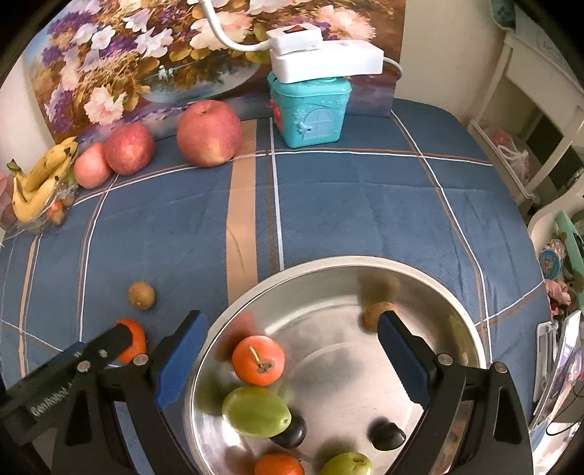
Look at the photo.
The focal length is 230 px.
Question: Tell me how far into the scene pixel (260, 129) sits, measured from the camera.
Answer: Approx. 25.8 centimeters.

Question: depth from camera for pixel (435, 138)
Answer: Approx. 26.2 centimeters.

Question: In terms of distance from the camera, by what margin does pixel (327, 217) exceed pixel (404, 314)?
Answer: Approx. 3.5 centimeters.

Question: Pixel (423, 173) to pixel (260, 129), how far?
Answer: Approx. 21.3 centimeters.

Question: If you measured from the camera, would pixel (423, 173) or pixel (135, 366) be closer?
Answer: Pixel (135, 366).

